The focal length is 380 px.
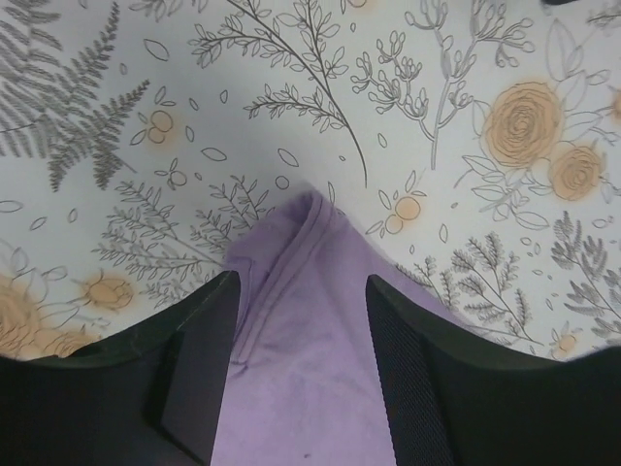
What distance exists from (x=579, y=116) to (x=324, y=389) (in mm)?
189

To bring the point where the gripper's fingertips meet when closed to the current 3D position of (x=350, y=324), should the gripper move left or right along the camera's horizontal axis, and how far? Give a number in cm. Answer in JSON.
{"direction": "right", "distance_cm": 2.6}

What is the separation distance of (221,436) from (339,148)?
17.0cm

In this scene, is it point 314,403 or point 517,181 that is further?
point 314,403

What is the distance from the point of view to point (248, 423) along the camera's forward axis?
214mm

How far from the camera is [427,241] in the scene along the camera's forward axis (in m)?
0.190

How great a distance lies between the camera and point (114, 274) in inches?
6.90

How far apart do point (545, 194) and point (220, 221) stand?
0.161 metres

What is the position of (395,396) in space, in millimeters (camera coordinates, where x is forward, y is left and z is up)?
(102, -25, -43)

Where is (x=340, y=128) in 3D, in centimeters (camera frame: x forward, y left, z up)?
(16.6, -1.6, 4.7)

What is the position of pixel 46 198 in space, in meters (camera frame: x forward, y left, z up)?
(0.160, 0.109, 0.016)

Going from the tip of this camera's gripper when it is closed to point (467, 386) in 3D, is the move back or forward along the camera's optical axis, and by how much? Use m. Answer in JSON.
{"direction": "back", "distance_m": 0.092}

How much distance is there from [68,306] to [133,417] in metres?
0.143

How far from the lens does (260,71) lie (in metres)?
0.155

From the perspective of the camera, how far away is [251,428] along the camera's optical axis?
215mm

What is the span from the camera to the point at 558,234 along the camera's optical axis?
7.82 inches

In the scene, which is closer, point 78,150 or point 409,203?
point 78,150

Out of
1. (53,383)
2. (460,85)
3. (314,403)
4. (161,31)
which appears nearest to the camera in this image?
(53,383)

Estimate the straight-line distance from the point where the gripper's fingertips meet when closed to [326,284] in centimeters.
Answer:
4.1

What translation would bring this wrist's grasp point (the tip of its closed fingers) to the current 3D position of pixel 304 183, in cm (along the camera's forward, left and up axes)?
(2.3, -0.2, 4.2)

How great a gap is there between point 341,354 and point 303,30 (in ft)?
0.517

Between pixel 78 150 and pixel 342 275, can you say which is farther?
pixel 342 275

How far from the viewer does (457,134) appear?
17.4cm

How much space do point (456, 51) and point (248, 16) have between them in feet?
0.290

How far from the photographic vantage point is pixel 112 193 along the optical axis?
163 millimetres

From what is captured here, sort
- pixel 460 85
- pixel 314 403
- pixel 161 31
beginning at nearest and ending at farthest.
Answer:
pixel 161 31, pixel 460 85, pixel 314 403

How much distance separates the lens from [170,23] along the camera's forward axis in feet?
0.476
